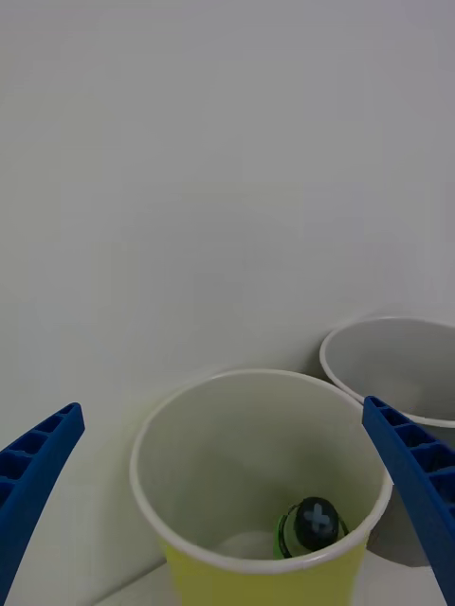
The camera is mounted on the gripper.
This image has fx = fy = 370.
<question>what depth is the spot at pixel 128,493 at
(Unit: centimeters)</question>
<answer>around 37.9 centimeters</answer>
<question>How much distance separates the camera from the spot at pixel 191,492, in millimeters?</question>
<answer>around 395 millimeters</answer>
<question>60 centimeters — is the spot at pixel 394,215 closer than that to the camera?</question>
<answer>yes</answer>
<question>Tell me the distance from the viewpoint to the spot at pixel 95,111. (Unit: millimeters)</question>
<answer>around 265 millimeters</answer>
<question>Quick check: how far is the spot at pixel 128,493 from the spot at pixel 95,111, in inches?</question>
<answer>around 13.9 inches</answer>
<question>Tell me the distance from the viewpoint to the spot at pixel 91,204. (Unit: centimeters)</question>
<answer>around 28.1 centimeters</answer>
